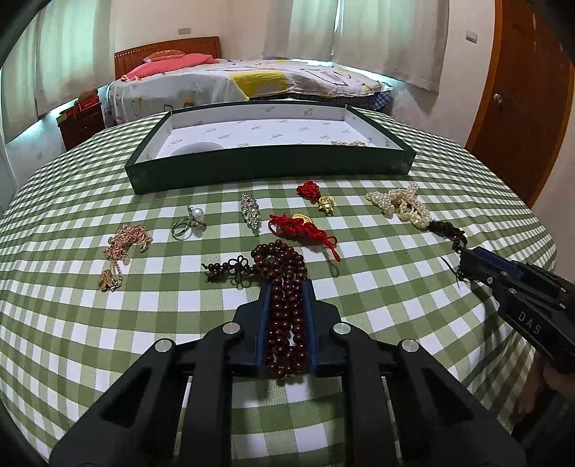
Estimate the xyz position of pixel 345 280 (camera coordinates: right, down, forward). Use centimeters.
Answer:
(3.8, 3.2, 14.0)

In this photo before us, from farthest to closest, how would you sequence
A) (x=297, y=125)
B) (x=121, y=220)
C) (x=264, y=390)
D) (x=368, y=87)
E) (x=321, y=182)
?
(x=368, y=87) > (x=297, y=125) > (x=321, y=182) > (x=121, y=220) > (x=264, y=390)

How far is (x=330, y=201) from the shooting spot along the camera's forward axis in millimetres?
190

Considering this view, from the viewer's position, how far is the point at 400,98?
1.338 m

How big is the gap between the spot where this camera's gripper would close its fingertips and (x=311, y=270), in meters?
0.023

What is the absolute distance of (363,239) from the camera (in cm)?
16.8

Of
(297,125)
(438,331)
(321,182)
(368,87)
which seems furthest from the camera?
(368,87)

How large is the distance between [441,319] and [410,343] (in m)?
0.086

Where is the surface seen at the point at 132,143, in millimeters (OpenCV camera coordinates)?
(-268, -152, 291)

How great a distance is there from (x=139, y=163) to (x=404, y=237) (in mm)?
248

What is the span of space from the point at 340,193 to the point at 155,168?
0.590ft

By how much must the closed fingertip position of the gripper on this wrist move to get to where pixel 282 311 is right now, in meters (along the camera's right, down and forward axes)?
(-0.002, 0.005, -0.024)

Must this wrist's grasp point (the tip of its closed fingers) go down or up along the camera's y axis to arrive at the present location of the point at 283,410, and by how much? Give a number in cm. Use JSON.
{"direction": "down", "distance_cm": 5.2}

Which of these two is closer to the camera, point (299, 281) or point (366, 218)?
point (299, 281)

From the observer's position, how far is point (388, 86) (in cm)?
129.9

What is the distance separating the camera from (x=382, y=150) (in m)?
0.219

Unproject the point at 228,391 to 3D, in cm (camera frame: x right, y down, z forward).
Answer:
(-1.7, 4.7, 5.1)

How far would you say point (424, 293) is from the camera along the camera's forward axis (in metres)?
0.134

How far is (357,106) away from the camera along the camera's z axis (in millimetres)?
1090

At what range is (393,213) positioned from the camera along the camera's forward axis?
0.197 metres

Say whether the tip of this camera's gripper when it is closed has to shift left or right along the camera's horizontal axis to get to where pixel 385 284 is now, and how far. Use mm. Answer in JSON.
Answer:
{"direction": "right", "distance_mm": 67}

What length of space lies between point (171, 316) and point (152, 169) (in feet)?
0.453

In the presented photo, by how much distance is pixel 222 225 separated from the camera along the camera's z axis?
16.8 centimetres

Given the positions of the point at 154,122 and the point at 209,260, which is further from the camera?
the point at 154,122

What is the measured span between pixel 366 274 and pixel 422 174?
0.719 feet

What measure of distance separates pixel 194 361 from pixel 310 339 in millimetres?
43
